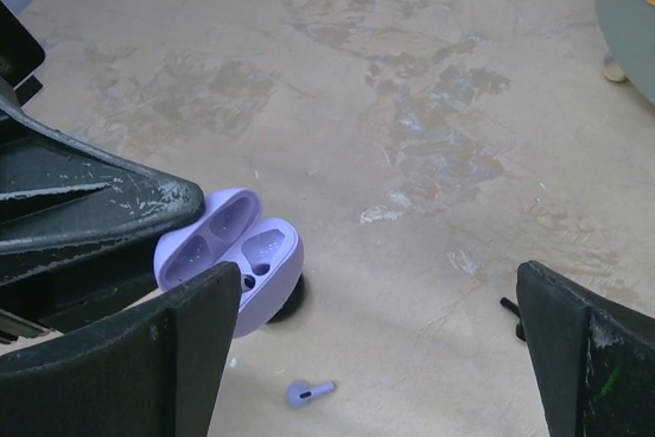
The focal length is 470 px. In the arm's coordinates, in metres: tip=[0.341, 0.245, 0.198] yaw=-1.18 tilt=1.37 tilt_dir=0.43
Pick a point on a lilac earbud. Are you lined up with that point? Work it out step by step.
Lilac earbud: at (300, 393)
Going straight down, the gripper lands at: (435, 368)
Error right in the picture ≈ -0.089 m
Error up in the picture ≈ -0.015 m
Picture right, in the arm's axes = (cos(yaw), sin(yaw)) = (cos(-1.18), sin(-1.18)) = (0.381, -0.925)
Picture up, in the arm's axes = (-sin(yaw), cos(yaw)) = (0.925, 0.381)
Move = error right × picture right + error up × picture up = -0.089 × (0.381, -0.925) + (-0.015) × (0.925, 0.381) = (-0.048, 0.077) m
Target = tip + move = (0.341, 0.245) + (-0.048, 0.077) = (0.293, 0.322) m
Length of the move = √((-0.048)² + 0.077²) = 0.091 m
Lined up (within 0.02 m)? 0.091 ≥ 0.02, so no
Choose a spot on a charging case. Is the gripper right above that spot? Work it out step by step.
Charging case: at (229, 233)
Going straight down, the gripper lands at: (435, 368)
Error right in the picture ≈ -0.059 m
Error up in the picture ≈ 0.022 m
Picture right, in the arm's axes = (cos(yaw), sin(yaw)) = (cos(-1.18), sin(-1.18)) = (0.381, -0.925)
Picture up, in the arm's axes = (-sin(yaw), cos(yaw)) = (0.925, 0.381)
Move = error right × picture right + error up × picture up = -0.059 × (0.381, -0.925) + 0.022 × (0.925, 0.381) = (-0.002, 0.063) m
Target = tip + move = (0.341, 0.245) + (-0.002, 0.063) = (0.339, 0.308) m
Length of the move = √((-0.002)² + 0.063²) = 0.063 m
Lined up (within 0.02 m)? 0.063 ≥ 0.02, so no
